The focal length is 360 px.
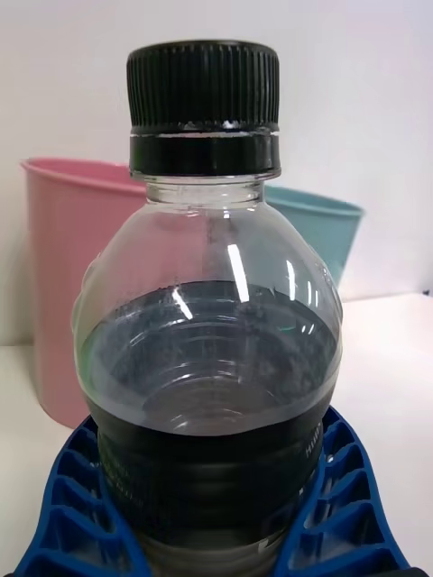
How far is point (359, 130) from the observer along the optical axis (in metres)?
0.547

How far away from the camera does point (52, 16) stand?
1.026 feet

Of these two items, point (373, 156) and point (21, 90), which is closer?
point (21, 90)

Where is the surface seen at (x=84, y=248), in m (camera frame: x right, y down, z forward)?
(-0.092, -0.030, 0.249)

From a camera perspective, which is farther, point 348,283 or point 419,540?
point 348,283

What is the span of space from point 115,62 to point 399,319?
638 mm

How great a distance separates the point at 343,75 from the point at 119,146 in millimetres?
333

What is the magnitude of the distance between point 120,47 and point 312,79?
0.257 m

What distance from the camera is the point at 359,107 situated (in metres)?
0.528

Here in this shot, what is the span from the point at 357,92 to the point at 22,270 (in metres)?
0.516

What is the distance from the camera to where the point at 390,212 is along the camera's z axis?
0.675m

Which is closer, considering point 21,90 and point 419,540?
point 419,540

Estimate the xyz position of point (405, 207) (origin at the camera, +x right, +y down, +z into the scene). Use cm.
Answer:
(37.4, -16.3, 69.3)

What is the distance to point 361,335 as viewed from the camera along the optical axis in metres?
0.598

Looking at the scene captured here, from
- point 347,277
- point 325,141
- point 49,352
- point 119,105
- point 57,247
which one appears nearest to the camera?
point 57,247

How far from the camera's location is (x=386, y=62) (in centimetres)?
51.7

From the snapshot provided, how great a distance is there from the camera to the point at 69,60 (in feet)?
1.089

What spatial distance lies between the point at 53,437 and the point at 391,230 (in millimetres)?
681

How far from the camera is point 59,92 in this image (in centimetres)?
33.9

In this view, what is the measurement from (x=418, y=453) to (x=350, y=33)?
52.1 cm

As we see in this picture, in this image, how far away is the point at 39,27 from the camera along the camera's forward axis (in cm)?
31.1

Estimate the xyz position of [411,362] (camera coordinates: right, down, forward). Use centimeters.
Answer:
(30.2, 11.1, 54.1)

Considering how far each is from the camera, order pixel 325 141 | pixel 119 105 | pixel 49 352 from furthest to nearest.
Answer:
pixel 325 141 → pixel 119 105 → pixel 49 352
